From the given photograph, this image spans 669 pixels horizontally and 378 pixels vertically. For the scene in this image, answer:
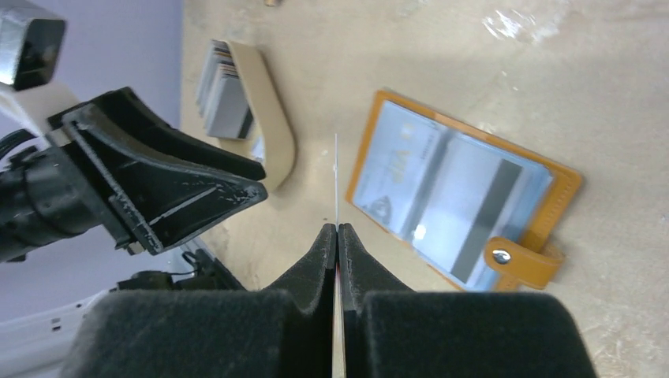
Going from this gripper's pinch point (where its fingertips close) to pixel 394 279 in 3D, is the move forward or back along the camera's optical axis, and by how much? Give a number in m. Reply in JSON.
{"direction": "back", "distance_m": 0.063}

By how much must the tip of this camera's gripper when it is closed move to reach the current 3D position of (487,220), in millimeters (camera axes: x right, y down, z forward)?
(92, 0, 62)

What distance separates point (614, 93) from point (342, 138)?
0.668 feet

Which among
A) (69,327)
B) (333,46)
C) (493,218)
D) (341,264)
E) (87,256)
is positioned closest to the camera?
(341,264)

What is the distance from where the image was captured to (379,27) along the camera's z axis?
0.907ft

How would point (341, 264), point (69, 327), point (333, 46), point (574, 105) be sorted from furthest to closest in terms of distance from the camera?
point (69, 327), point (333, 46), point (574, 105), point (341, 264)

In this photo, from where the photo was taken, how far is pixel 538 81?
0.633 feet

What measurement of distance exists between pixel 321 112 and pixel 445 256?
0.186 meters

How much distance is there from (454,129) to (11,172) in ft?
0.939

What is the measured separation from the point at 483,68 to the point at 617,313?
0.157 meters

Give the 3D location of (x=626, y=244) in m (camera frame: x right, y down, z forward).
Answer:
(0.143, 0.025, 0.169)

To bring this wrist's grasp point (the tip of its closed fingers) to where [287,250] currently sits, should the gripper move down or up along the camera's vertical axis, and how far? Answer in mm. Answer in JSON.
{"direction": "down", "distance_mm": 52}

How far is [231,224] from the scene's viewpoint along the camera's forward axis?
1.748ft

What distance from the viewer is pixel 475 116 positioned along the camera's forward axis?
22.3cm

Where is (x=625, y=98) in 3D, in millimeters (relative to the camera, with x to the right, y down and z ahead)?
(139, -47, 165)

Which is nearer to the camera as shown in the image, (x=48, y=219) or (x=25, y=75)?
(x=25, y=75)

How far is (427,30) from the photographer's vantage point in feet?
0.798

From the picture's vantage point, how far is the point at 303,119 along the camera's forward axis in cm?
36.5

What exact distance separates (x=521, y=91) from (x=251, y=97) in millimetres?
259

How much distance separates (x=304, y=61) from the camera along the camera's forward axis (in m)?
0.356

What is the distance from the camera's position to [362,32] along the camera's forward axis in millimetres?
291

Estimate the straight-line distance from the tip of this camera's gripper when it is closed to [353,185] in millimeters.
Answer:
160

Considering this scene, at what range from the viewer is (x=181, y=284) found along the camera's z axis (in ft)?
1.726

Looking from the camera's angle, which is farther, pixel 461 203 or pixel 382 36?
pixel 382 36

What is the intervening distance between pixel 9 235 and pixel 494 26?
33.2cm

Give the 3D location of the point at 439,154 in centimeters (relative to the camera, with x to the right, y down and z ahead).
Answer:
(6.7, -2.8, 23.5)

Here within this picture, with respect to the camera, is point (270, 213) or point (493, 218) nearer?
point (493, 218)
